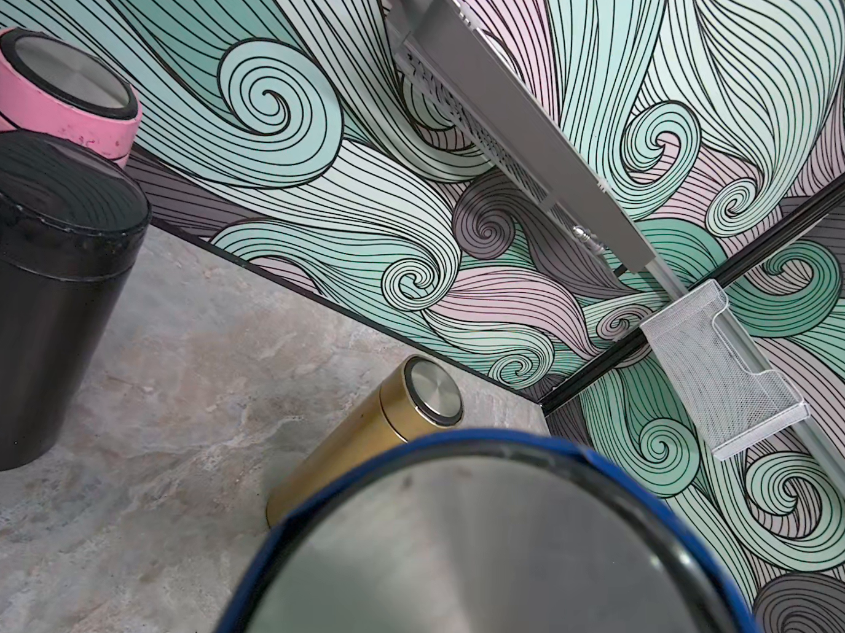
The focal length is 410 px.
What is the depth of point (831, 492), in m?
0.633
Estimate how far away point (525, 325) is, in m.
0.849
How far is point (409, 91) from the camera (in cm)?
50.2
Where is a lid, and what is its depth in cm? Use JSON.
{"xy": [53, 204], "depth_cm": 18.8}
